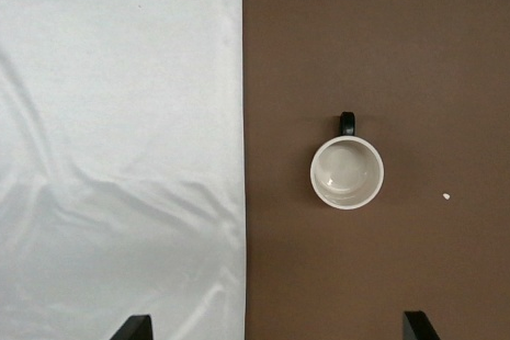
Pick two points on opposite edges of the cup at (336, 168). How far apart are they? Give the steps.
Physical size ≈ 10.2 cm
Endpoints: (312, 185), (372, 146)
Apparent size = √((372 - 312)² + (185 - 146)²) = 72 px
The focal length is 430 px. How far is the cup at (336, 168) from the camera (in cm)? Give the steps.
Distance = focal length × physical size / apparent size = 430 × 10.2 / 72 = 60.9 cm
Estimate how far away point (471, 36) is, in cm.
61.6
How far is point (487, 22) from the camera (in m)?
0.614
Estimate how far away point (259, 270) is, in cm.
65.1
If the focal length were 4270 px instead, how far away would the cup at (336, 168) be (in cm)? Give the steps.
Distance = focal length × physical size / apparent size = 4270 × 10.2 / 72 = 604.9 cm
